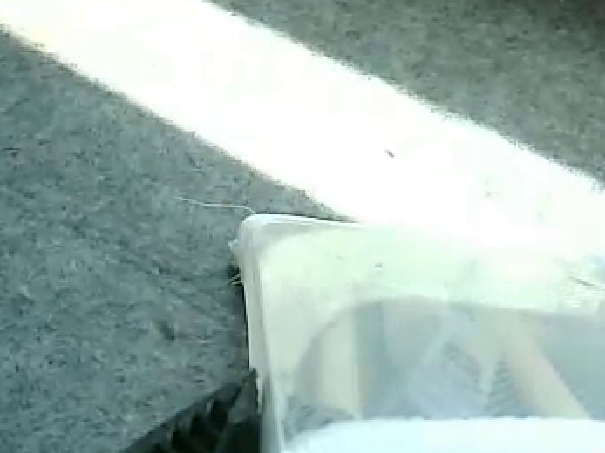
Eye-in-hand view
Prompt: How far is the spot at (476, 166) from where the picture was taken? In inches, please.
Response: Approximately 12.7 inches

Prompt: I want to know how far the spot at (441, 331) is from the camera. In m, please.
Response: Approximately 0.273 meters

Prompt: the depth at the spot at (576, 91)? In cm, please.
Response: Approximately 34.7 centimeters

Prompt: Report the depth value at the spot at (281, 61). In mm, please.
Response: Approximately 341 millimeters

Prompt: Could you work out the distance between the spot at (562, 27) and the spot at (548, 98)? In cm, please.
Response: Approximately 4.1 centimeters

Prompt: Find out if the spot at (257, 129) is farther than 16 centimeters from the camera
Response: Yes

